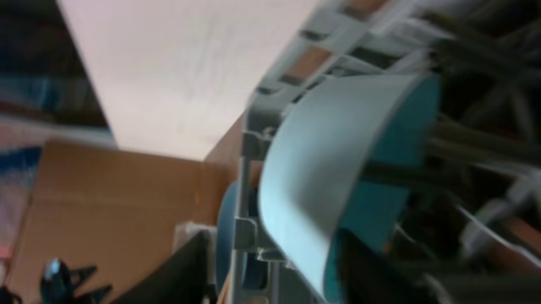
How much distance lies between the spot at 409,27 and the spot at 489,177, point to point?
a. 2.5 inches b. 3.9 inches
b
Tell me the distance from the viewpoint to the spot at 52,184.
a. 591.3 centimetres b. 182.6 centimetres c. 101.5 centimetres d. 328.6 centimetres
c
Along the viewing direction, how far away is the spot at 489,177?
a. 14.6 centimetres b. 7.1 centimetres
a
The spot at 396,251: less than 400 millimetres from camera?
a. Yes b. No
a
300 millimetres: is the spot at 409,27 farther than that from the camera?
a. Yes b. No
b
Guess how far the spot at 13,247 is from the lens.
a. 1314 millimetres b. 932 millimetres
b
